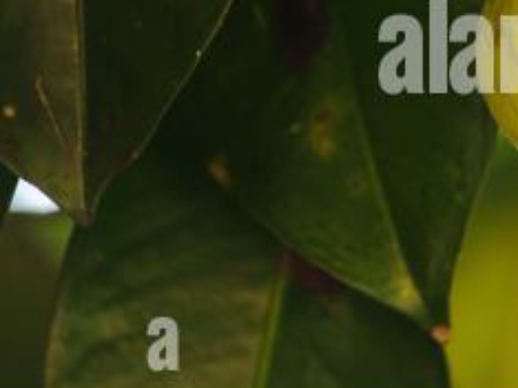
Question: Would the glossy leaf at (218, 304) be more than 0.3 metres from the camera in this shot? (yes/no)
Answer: yes

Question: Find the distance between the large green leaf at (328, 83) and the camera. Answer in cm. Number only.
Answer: 55.1

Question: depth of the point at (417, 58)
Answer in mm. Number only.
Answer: 543

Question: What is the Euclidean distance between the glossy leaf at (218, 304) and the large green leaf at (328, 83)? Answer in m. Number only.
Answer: 0.060

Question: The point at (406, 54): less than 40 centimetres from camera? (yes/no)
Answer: no

